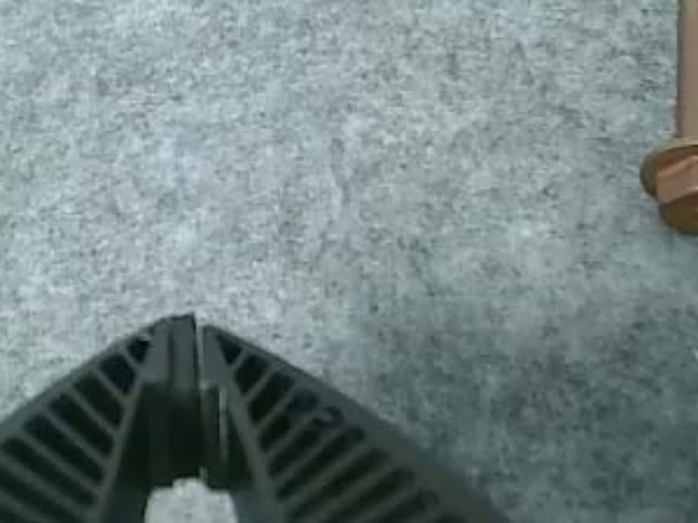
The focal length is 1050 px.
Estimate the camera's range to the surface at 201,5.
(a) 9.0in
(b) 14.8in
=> a
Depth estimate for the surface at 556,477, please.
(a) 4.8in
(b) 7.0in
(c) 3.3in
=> b
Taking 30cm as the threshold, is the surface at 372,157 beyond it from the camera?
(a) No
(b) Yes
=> a
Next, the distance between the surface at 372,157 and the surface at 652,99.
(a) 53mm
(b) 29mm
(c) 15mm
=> a
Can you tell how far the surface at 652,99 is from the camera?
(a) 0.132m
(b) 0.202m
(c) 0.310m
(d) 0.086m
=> b
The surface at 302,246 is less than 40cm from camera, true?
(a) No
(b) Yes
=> b
